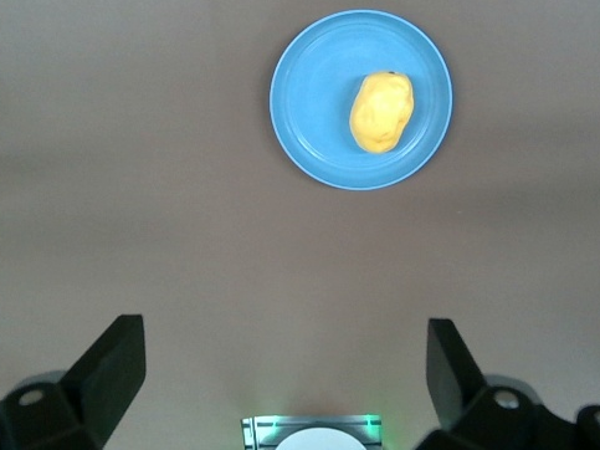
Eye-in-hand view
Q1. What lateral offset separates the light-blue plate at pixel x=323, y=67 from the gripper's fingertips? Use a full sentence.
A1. The lateral move that lines the hand up with the light-blue plate at pixel x=323, y=67 is 1.6 cm right.

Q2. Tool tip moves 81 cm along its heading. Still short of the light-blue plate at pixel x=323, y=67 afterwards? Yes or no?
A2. No.

